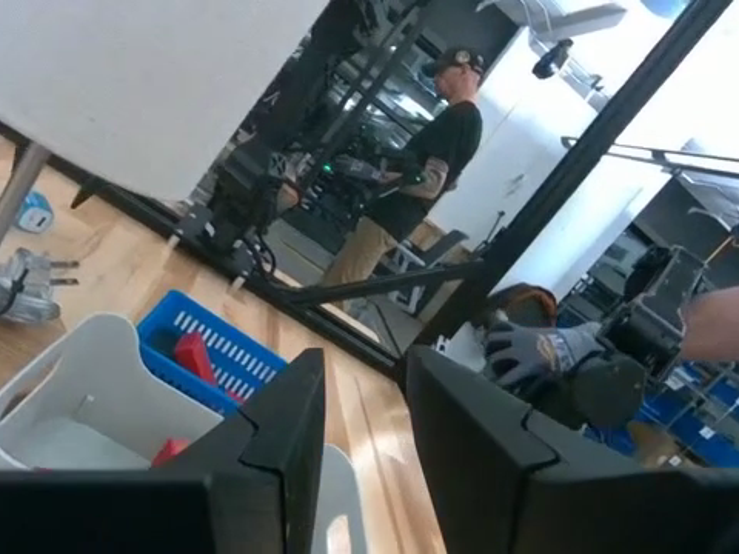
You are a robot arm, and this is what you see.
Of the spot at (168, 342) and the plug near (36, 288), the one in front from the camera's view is the plug near (36, 288).
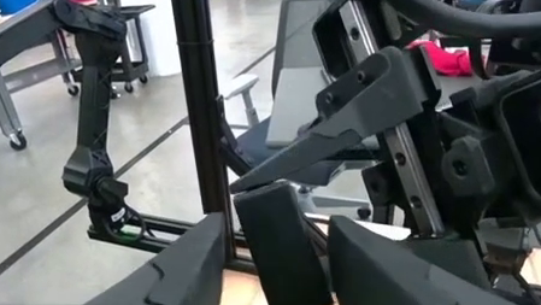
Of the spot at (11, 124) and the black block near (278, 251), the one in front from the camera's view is the black block near (278, 251).
